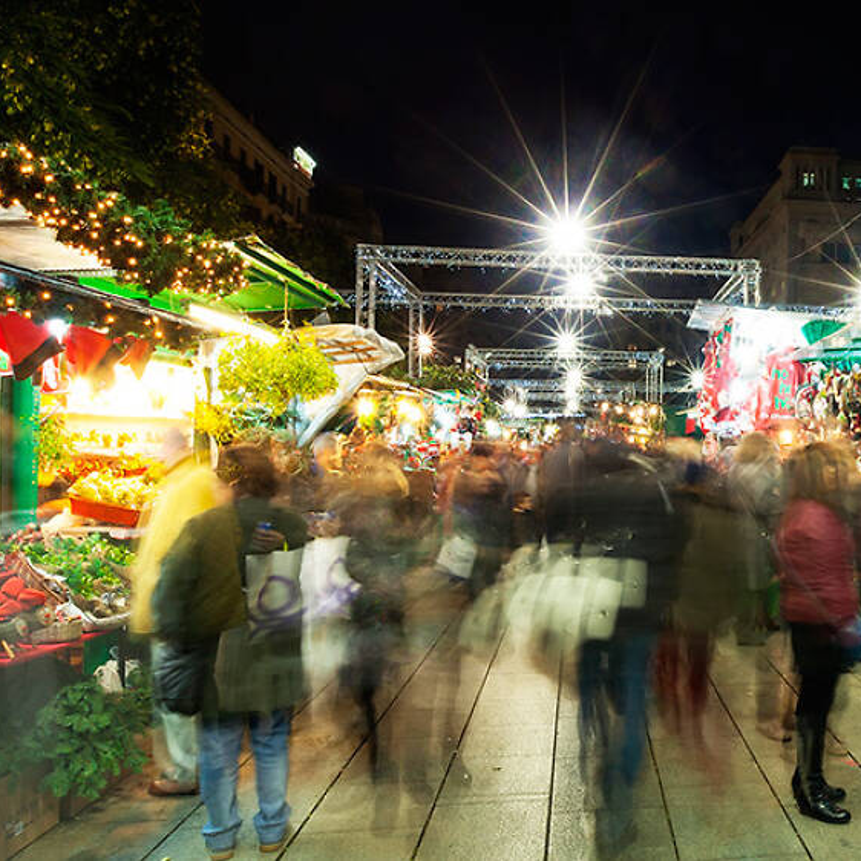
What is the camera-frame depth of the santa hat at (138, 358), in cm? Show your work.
Edges: (148, 340), (132, 373)
Actual span parallel to the image plane ≈ 28.4 cm
Span in pixels = √((148 - 132)² + (373 - 340)²) = 37 px
Focal length ≈ 670 px
Distance from the camera = focal length × actual span / span in pixels = 670 × 28.4 / 37 = 514.3 cm
